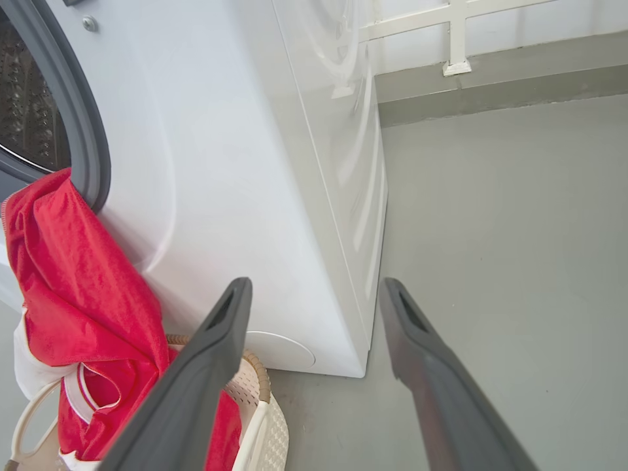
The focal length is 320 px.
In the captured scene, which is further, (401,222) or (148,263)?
(401,222)

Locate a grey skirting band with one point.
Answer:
(541,79)

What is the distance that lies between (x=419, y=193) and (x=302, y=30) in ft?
1.828

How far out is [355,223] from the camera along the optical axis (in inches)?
15.44

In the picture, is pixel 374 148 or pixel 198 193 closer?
pixel 198 193

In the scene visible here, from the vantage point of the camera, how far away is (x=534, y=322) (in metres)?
0.451

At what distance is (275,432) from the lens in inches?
13.16

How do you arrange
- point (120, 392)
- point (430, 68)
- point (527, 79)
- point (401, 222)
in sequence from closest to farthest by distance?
point (120, 392) → point (401, 222) → point (527, 79) → point (430, 68)

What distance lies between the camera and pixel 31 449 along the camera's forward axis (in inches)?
13.71

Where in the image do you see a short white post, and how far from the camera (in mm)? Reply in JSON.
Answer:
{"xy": [458, 40], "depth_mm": 981}

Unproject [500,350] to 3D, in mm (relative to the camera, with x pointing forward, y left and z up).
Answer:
(435, -256, -158)

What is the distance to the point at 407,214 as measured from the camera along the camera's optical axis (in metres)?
0.694

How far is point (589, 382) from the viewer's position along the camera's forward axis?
0.378 metres

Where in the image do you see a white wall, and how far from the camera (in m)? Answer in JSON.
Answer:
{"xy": [410, 50], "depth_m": 1.088}

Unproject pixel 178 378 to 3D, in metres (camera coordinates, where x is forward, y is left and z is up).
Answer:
(0.065, 0.029, -0.031)

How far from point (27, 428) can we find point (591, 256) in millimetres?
827

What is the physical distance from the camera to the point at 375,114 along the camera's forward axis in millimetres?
612

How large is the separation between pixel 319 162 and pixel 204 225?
109mm

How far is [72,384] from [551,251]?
0.740 metres

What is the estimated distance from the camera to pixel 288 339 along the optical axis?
379 mm
